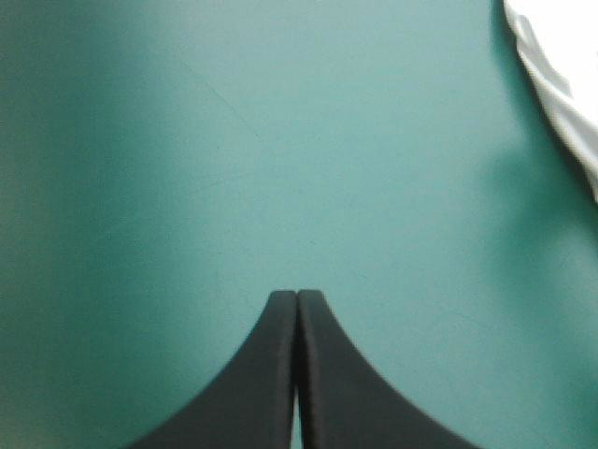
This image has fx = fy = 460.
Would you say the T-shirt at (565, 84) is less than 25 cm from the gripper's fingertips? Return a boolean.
false
